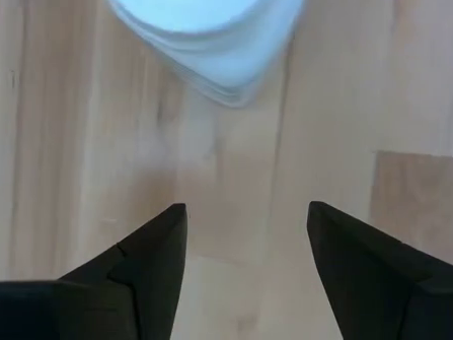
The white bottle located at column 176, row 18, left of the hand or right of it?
left
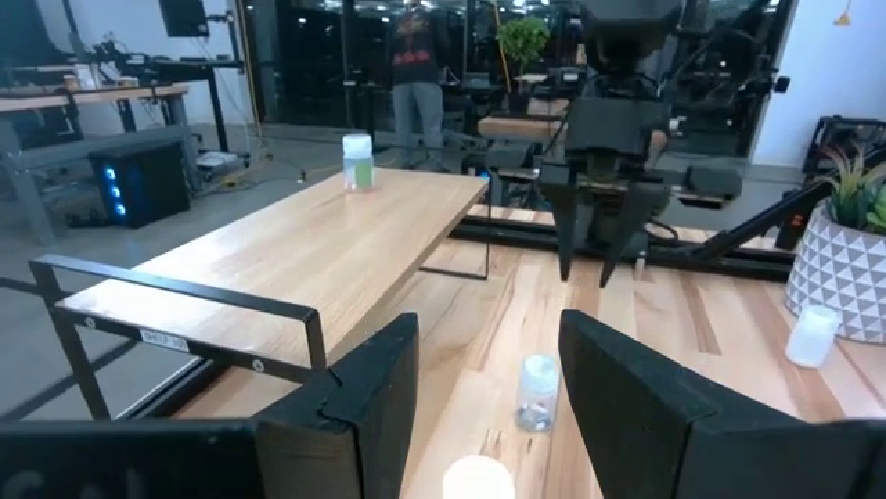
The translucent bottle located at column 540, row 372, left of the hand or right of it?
right
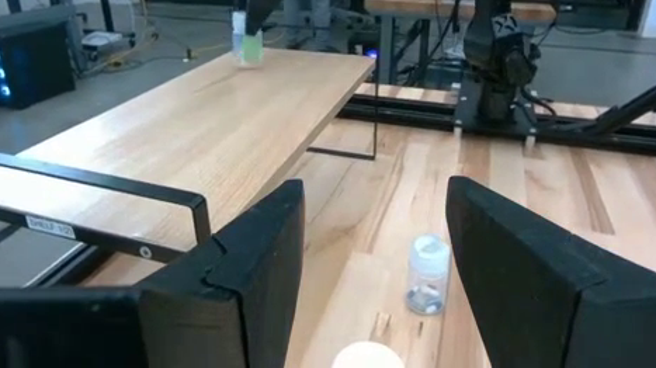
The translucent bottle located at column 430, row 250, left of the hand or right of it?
right
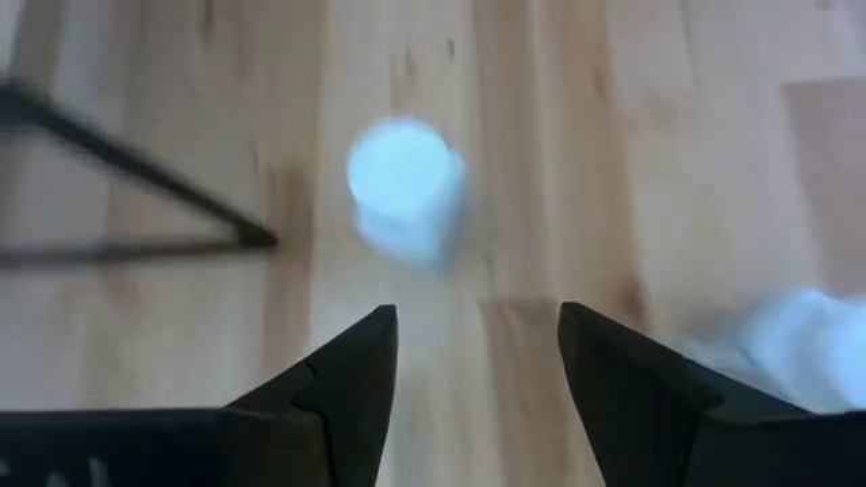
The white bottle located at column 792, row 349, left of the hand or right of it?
right
